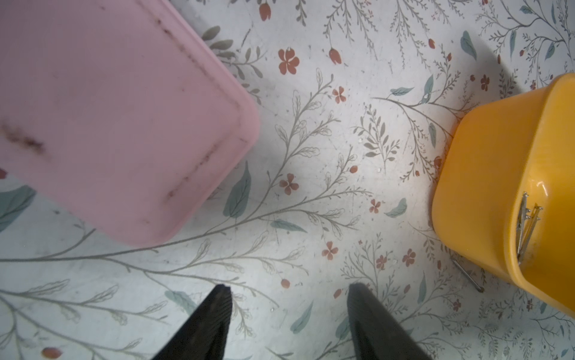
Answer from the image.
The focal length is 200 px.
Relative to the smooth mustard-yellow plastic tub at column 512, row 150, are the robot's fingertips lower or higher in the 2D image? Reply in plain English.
In the 2D image, the robot's fingertips appear lower than the smooth mustard-yellow plastic tub at column 512, row 150.

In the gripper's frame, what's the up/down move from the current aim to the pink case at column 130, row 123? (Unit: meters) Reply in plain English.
0.070 m up.

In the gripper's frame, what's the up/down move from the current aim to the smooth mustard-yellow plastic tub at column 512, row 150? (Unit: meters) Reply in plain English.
0.039 m up.

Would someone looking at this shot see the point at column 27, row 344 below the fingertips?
Yes.

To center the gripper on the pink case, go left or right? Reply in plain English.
I'd say left.

